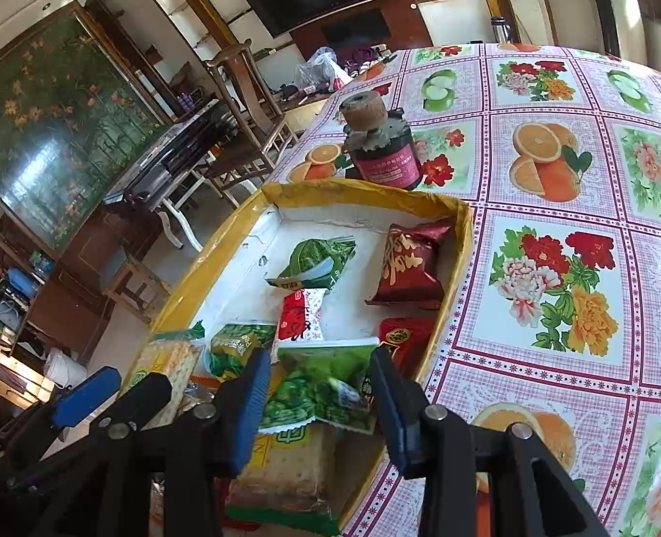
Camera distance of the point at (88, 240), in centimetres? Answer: Depth: 197.1 cm.
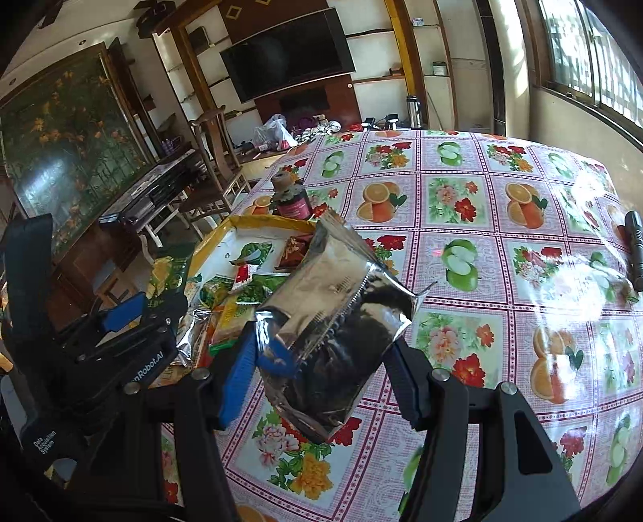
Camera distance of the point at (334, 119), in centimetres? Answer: Depth: 214.4 cm.
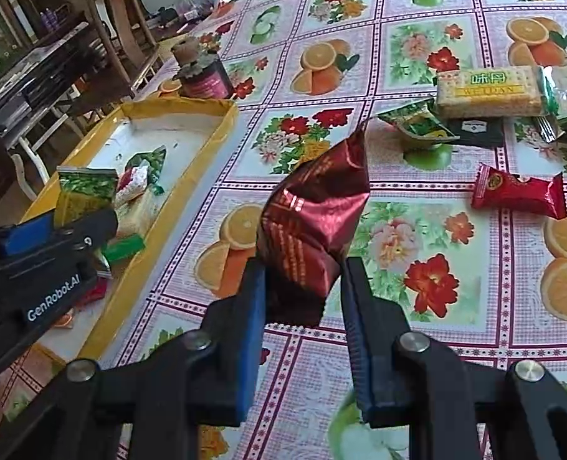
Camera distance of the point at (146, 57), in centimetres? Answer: Depth: 157.0 cm.
